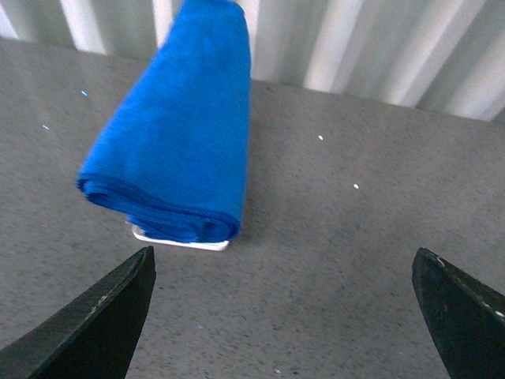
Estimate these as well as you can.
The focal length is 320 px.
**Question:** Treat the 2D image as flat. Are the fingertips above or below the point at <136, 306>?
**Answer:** above

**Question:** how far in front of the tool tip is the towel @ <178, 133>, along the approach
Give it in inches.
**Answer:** 7.9

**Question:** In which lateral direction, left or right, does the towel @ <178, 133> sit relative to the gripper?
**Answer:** left

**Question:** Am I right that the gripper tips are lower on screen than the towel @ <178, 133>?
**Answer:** yes

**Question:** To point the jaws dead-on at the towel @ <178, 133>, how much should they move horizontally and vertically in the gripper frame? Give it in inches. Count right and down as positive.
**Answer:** -3.0, 1.1

